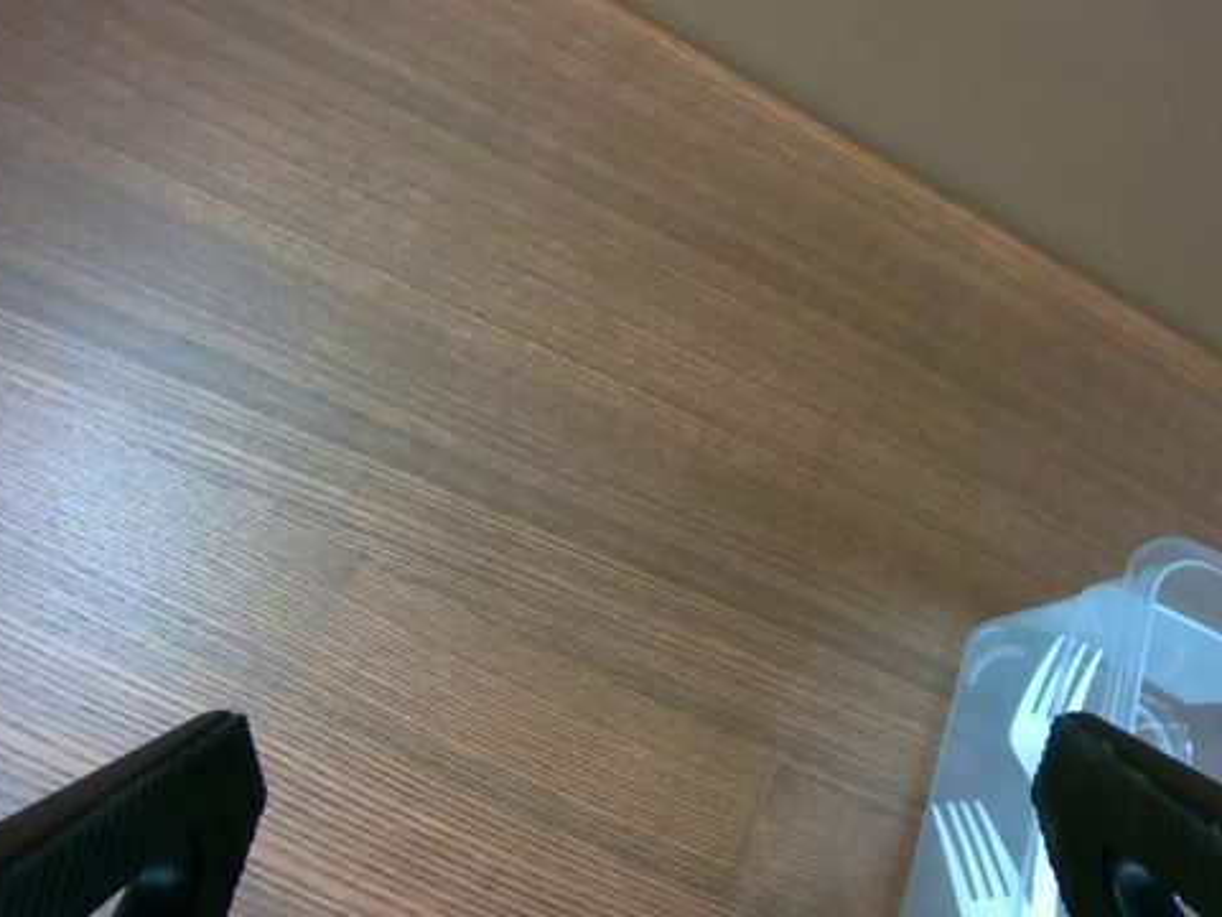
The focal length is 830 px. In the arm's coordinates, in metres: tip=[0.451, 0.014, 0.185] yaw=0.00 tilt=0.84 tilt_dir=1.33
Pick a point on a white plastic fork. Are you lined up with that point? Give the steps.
White plastic fork: at (1065, 658)
Going straight down, the gripper lands at: (493, 755)
Offset right in the image ≈ 0.172 m
Offset up in the image ≈ 0.031 m
Image right, in the arm's axes = (cos(yaw), sin(yaw)) = (cos(0.00), sin(0.00)) = (1.000, 0.000)
Image up, in the arm's axes = (-sin(yaw), cos(yaw)) = (0.000, 1.000)
Move = offset right × image right + offset up × image up = 0.172 × (1.000, 0.000) + 0.031 × (0.000, 1.000) = (0.172, 0.031) m
Goal = tip + move = (0.451, 0.014) + (0.172, 0.031) = (0.623, 0.045) m
Distance to move = √(0.172² + 0.031²) = 0.175 m
Lined up (within 0.02 m)? 0.175 ≥ 0.02, so no
